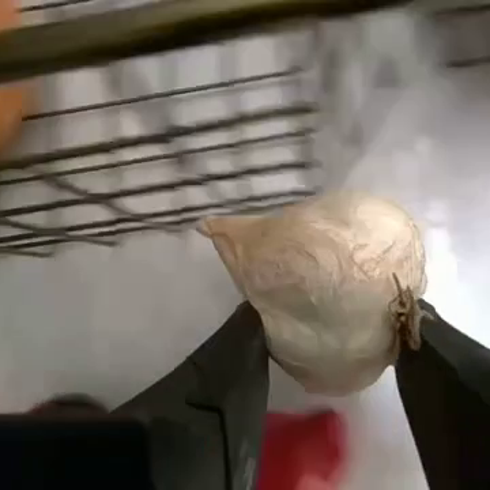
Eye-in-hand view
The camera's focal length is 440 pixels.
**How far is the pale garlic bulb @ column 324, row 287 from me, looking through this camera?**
Looks like 9.0 cm.

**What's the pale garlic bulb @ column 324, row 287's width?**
It's about 3.9 cm across.

